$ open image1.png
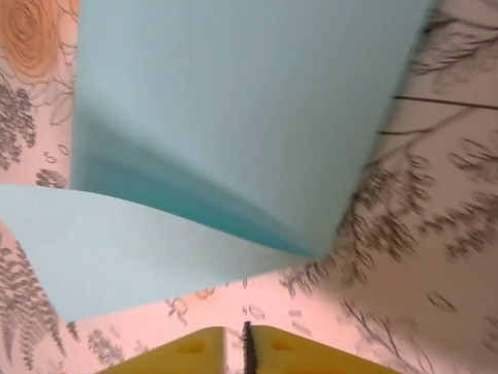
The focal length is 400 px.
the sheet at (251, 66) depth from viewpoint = 10 centimeters.
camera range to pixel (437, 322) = 9 centimeters.
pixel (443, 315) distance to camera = 9 centimeters.
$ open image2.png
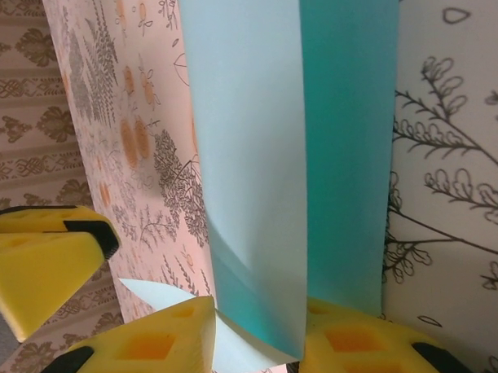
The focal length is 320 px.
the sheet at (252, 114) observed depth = 6 centimeters.
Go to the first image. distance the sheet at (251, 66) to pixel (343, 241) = 5 centimeters.
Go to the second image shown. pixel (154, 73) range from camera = 17 centimeters.
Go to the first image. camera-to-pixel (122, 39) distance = 12 centimeters.
